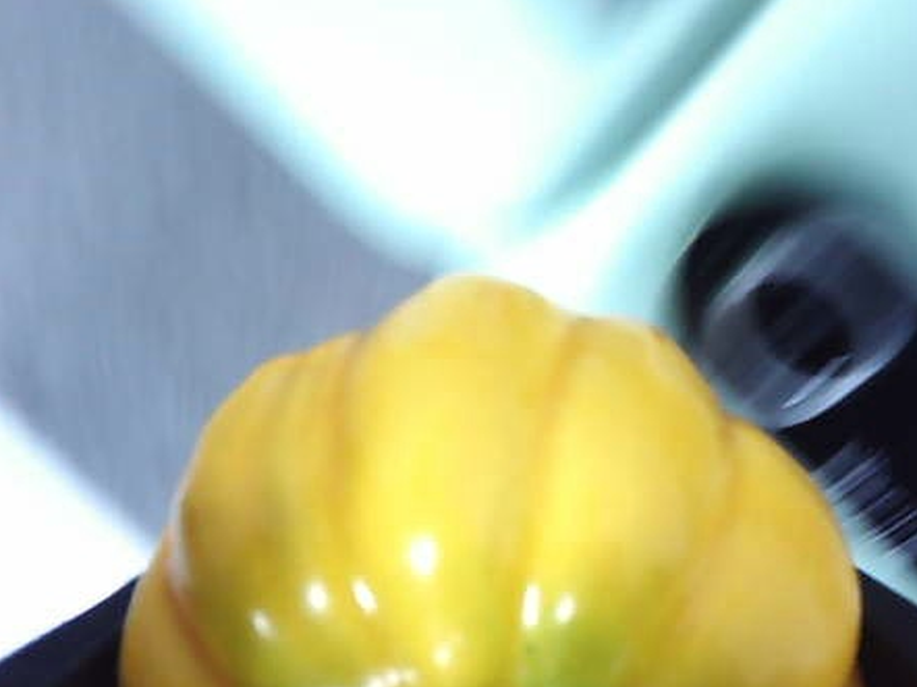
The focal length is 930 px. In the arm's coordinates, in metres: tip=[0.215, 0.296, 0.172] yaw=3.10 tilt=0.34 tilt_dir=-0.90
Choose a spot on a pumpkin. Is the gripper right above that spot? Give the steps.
Pumpkin: pixel (498, 590)
Where the gripper would land: (501, 580)
Gap right in the image ≈ 0.009 m
Gap up in the image ≈ 0.015 m
Image right, in the arm's axes = (cos(yaw), sin(yaw)) = (cos(3.10), sin(3.10)) = (-0.999, 0.042)
Image up, in the arm's axes = (-sin(yaw), cos(yaw)) = (-0.042, -0.999)
Move = gap right × image right + gap up × image up = 0.009 × (-0.999, 0.042) + 0.015 × (-0.042, -0.999) = (-0.010, -0.015) m
New position = tip + move = (0.215, 0.296) + (-0.010, -0.015) = (0.205, 0.281) m
Distance to move = √((-0.010)² + (-0.015)²) = 0.018 m
Lined up (within 0.02 m)? 0.018 < 0.02, so yes
